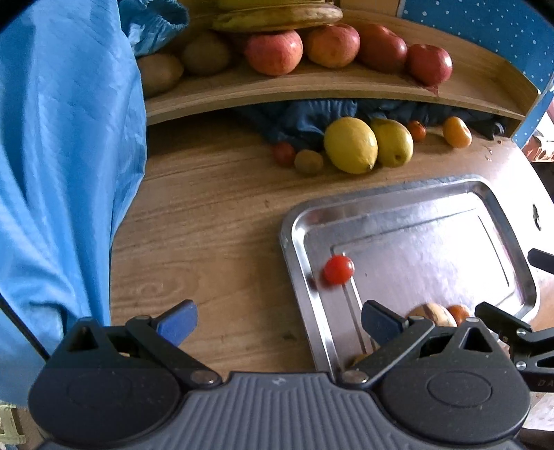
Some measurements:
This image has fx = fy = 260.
Before I do anything, I need to know how wide the tomato is. (in cm) A rough figure will do. Answer: I'd estimate 3 cm.
In this picture, how far from the camera is the tomato? (in cm) A rough figure will do. Answer: The depth is 20 cm.
What depth does the camera see the tray at? (in cm) A rough figure will do. Answer: 26 cm.
